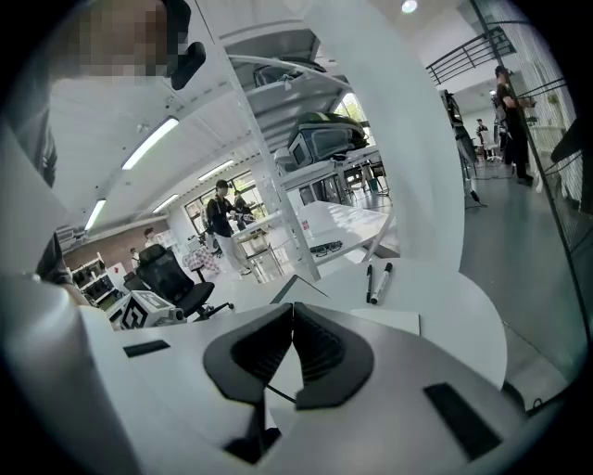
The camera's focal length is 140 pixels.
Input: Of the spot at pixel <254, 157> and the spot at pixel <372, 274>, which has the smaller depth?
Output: It looks like the spot at pixel <372, 274> is nearer.
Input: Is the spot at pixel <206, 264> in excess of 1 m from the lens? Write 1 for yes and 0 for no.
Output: 1
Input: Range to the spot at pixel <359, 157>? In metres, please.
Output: About 0.547 m from the camera.
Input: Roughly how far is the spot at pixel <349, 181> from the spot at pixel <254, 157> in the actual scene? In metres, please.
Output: I get 3.085 m.
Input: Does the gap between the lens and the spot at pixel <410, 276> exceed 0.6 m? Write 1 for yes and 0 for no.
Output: 0
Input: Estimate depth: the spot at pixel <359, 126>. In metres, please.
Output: Roughly 0.554 m.
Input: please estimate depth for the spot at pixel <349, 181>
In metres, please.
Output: Roughly 3.127 m from the viewpoint.
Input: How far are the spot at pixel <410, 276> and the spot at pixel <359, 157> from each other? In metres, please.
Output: Roughly 0.520 m.
